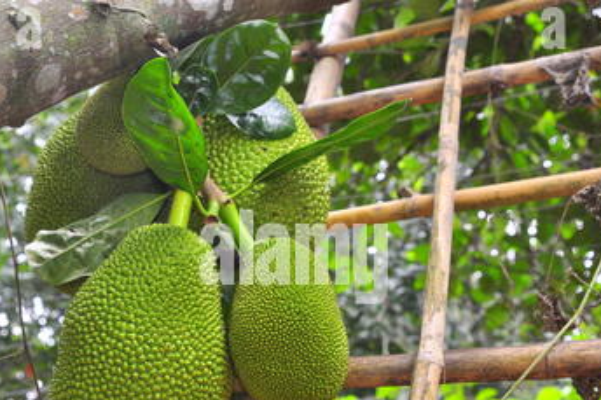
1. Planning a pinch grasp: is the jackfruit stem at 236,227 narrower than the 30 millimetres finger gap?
yes
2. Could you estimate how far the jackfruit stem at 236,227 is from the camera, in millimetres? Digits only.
1704
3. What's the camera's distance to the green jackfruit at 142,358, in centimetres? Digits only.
153.4
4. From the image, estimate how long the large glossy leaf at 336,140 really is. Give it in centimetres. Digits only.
20.7
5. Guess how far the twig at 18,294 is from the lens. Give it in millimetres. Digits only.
1834
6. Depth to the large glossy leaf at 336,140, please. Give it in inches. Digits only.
64.9
